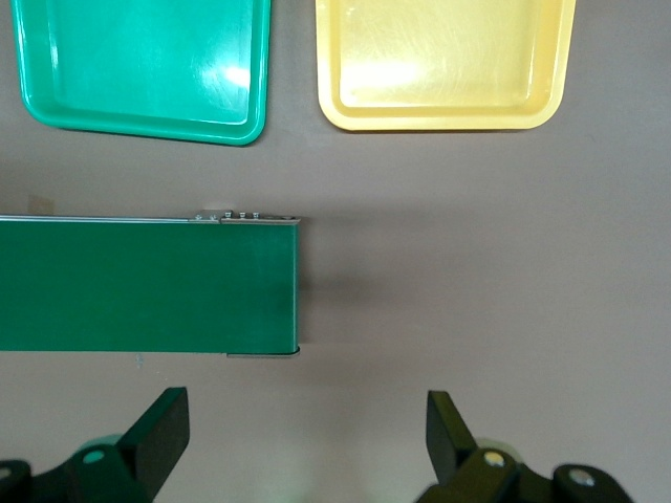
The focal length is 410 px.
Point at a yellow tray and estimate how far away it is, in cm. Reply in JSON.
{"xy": [419, 63], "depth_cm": 44.7}
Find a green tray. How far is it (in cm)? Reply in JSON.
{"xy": [225, 77], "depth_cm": 44.5}
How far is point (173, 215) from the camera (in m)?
0.485
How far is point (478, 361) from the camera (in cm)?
55.3
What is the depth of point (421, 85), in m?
0.453
